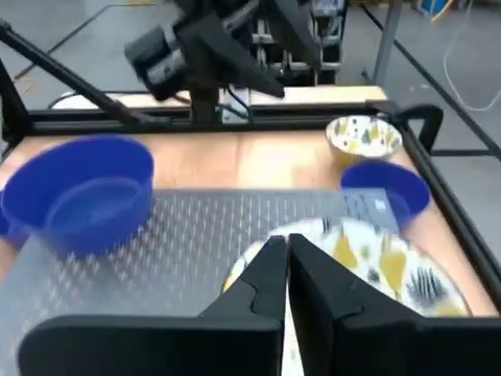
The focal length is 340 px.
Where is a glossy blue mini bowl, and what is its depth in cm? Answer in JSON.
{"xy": [77, 196], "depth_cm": 32.2}
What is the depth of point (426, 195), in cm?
45.5
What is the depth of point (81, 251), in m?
0.268
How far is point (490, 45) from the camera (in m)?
3.219
